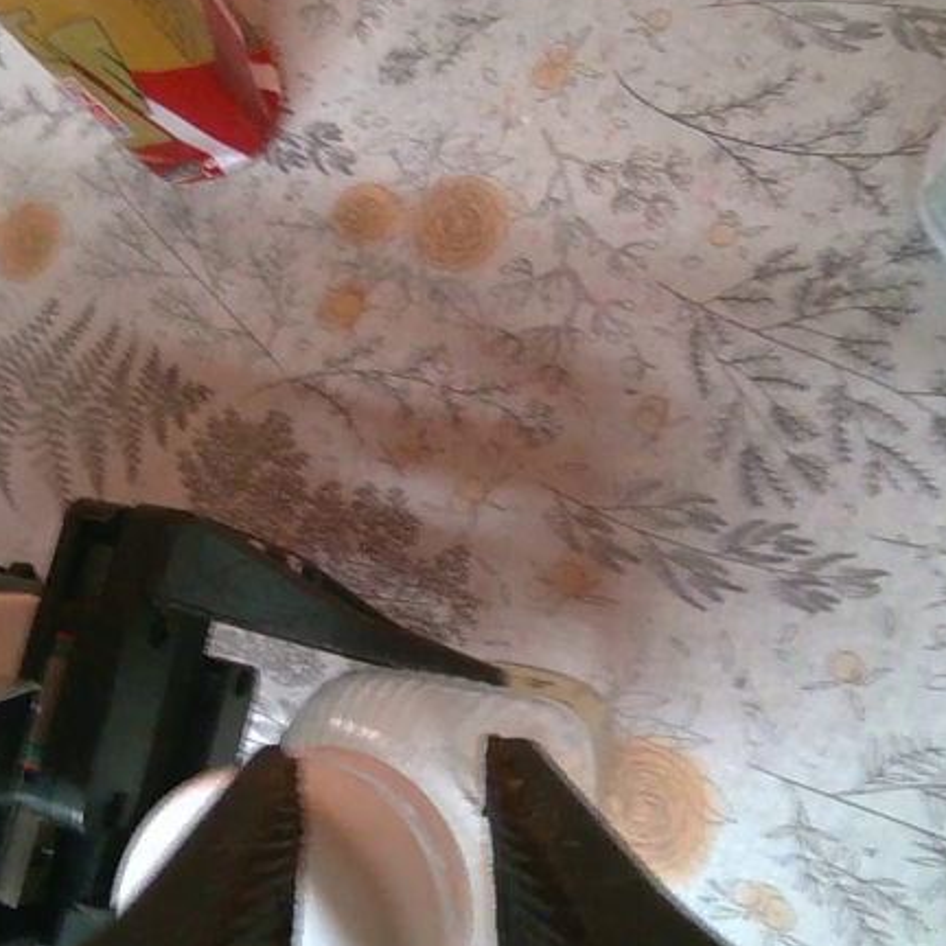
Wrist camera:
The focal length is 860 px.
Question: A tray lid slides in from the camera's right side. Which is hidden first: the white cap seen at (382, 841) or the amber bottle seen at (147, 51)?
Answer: the white cap

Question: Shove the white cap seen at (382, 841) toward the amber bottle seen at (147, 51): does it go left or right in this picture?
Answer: left

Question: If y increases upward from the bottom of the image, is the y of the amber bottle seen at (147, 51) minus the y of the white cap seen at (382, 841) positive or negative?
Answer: positive

